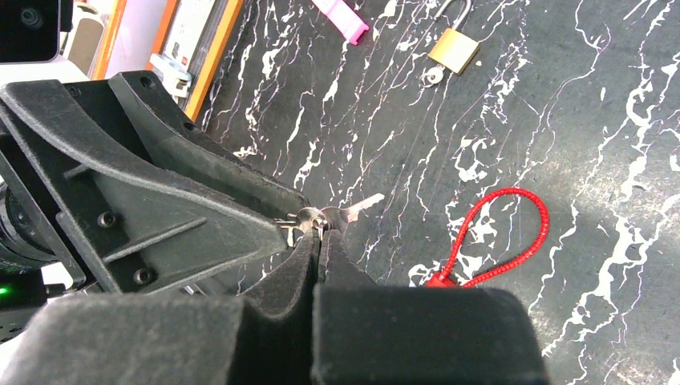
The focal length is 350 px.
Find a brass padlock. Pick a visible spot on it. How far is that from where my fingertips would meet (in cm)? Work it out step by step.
Where the fingertips would meet: pixel (322, 237), depth ~ 14.9 cm
Brass padlock: pixel (454, 50), depth ~ 32.3 cm
Forward = object depth - fingertip depth = 32.3 - 14.9 = 17.4 cm
Right of the fingertips ~ 11.4 cm
Down from the fingertips ~ -15.4 cm
Distance = sqrt(forward**2 + right**2 + down**2) = sqrt(17.4**2 + 11.4**2 + (-15.4)**2) = 25.9 cm
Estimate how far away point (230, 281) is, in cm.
51.8
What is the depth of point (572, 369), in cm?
27.4
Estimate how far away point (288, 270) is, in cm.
9.6
